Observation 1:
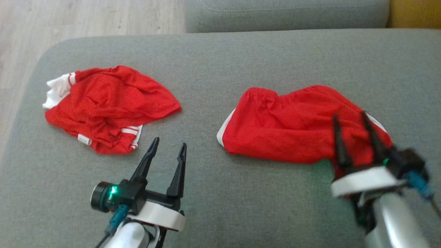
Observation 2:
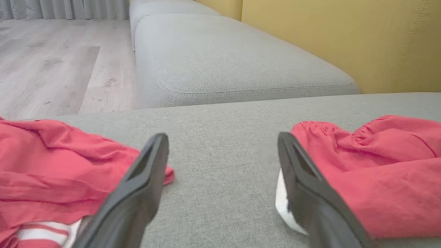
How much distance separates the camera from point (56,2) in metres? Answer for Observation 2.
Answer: Approx. 3.058 m.
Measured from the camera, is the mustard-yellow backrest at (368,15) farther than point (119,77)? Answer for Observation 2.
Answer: No.
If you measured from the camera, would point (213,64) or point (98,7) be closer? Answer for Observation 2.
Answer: Point (213,64).
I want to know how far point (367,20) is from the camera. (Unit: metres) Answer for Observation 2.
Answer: Approx. 0.752 m.
